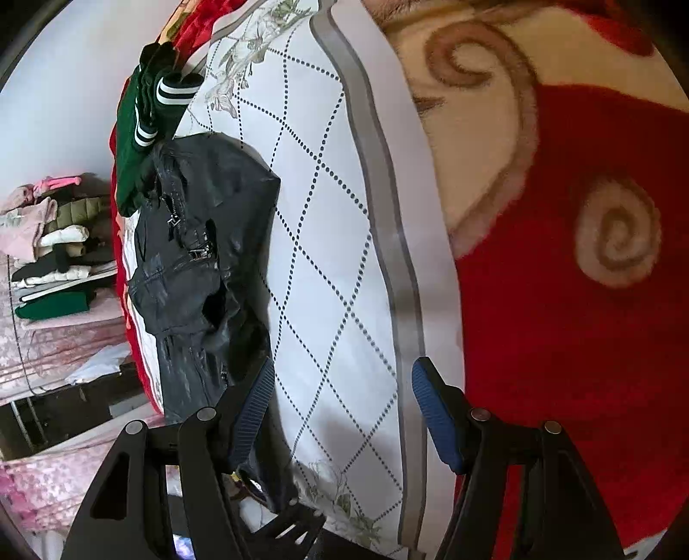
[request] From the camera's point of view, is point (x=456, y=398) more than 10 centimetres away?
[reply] no
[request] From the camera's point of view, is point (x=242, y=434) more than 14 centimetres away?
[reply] no
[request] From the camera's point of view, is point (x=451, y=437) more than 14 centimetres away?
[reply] no
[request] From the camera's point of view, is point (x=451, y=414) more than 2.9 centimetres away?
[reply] yes
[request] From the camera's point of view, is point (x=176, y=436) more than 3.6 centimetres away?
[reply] yes
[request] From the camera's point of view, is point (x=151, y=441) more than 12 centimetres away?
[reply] no
